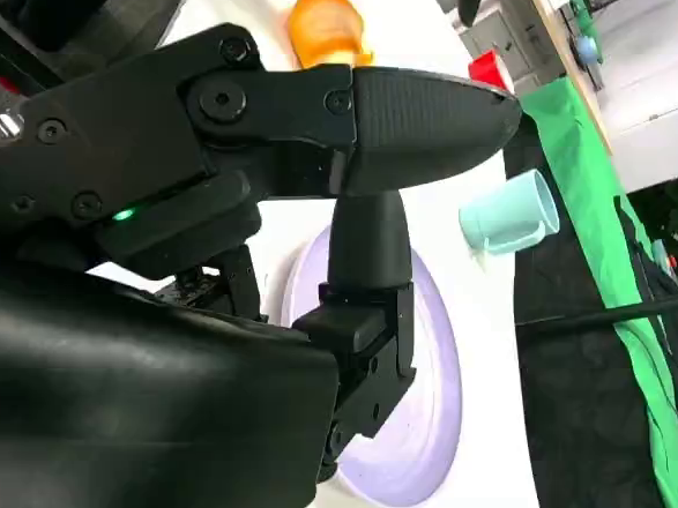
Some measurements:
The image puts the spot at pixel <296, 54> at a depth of 0.36 meters.
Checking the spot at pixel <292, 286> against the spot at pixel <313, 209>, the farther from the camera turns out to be the spot at pixel <313, 209>.
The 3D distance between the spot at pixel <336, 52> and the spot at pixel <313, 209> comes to 0.13 meters.
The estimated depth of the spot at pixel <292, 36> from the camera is 0.36 meters.
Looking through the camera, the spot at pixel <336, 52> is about 0.36 meters away.
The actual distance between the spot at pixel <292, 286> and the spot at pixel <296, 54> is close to 0.21 meters.
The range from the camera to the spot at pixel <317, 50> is 0.35 meters.
